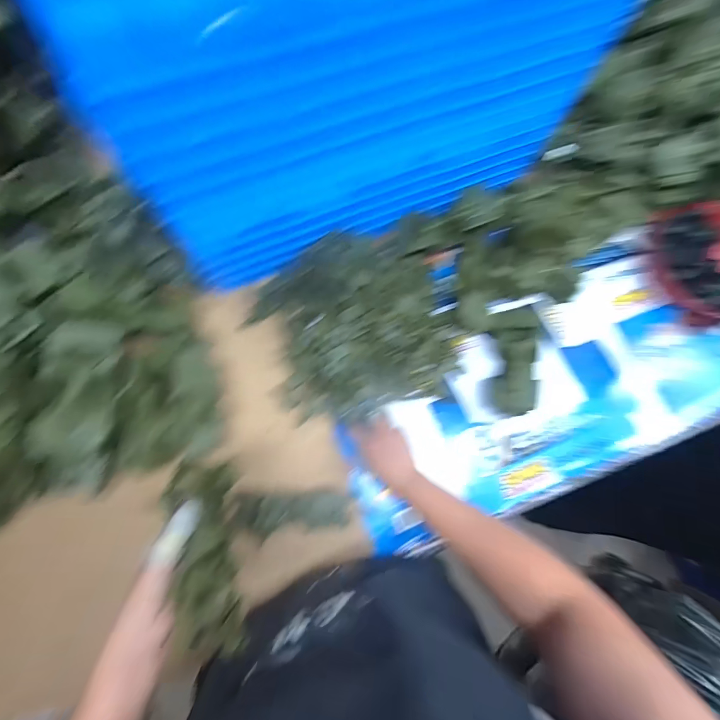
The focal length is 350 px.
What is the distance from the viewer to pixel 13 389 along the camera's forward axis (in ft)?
1.502

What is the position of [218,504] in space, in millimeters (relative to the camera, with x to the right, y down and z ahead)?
(-160, 162, 400)

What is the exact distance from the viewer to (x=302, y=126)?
43.4cm

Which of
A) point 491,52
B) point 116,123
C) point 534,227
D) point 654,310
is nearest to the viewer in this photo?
point 116,123

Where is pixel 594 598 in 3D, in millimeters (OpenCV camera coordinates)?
(190, 193, 287)

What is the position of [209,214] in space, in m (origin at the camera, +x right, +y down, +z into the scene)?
(-0.193, -0.186, 0.452)

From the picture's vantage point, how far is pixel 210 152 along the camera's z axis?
1.288 feet

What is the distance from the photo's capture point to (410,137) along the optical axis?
0.504 meters

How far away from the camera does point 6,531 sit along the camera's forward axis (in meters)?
0.515

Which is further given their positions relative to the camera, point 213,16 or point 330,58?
point 330,58

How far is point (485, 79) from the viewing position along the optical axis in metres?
0.466

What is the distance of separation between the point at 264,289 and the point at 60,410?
0.330 m

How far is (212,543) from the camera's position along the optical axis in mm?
365

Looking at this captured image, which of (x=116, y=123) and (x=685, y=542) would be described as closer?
(x=116, y=123)

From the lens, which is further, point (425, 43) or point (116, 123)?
point (425, 43)

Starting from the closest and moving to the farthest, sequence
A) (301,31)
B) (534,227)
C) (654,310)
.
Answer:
(301,31)
(534,227)
(654,310)

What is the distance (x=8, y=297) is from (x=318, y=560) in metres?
0.580

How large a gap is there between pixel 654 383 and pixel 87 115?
1087mm

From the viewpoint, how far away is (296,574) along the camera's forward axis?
0.496 meters

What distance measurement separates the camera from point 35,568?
551mm

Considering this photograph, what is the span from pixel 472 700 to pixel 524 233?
551 millimetres

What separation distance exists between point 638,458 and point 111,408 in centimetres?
79.2

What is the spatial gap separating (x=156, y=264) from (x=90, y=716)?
54.0 centimetres
